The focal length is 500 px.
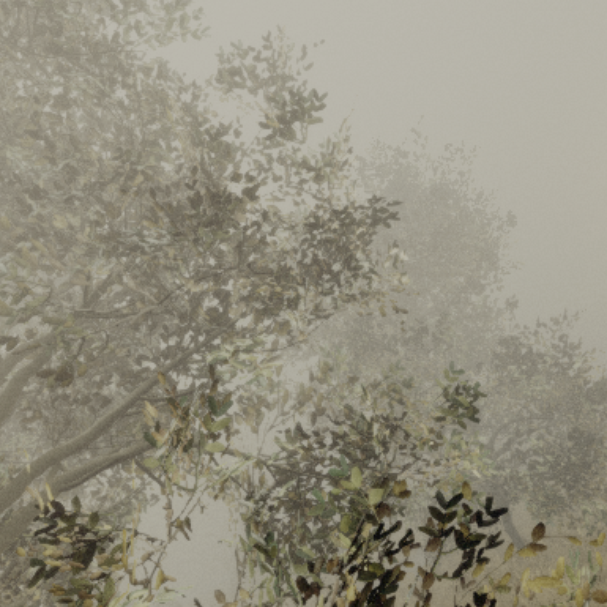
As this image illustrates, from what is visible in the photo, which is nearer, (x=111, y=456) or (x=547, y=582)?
(x=547, y=582)

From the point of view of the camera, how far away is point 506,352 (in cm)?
1641

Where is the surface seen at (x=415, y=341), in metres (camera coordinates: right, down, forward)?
(3.30, 1.01, 15.36)

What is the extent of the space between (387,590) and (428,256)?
51.0 ft

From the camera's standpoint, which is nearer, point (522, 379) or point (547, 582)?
point (547, 582)

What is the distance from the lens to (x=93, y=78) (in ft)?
23.0

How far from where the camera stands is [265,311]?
7087 millimetres

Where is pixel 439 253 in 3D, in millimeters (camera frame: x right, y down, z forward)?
(5216, -2085, 19594)

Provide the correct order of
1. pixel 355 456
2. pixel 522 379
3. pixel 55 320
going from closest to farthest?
pixel 55 320
pixel 355 456
pixel 522 379

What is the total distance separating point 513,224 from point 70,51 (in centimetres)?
1730

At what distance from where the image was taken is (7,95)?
22.3ft

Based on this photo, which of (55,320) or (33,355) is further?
(33,355)

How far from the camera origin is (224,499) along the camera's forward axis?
10283 millimetres

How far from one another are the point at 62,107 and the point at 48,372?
3.77 metres

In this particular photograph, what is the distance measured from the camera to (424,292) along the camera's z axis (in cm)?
2250

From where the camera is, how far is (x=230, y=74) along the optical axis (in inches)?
303

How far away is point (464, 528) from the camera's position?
4.66 meters

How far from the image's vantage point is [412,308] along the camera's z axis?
2023 cm

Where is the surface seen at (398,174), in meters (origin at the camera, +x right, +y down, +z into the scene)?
(3.63, -5.11, 19.17)

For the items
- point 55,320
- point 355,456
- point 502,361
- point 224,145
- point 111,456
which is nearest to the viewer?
point 55,320

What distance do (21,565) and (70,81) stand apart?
691 centimetres
